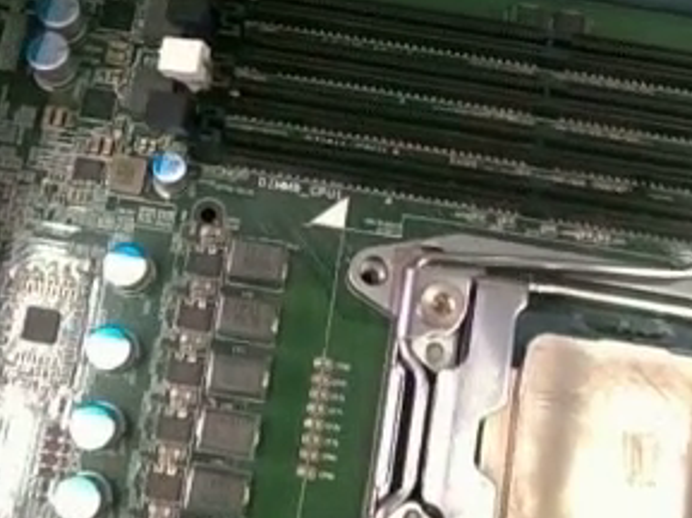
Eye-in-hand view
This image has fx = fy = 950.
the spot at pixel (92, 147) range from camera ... 178 mm.
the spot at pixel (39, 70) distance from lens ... 172 mm.
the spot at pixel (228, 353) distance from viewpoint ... 167 mm.
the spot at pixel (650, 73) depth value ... 190 mm.
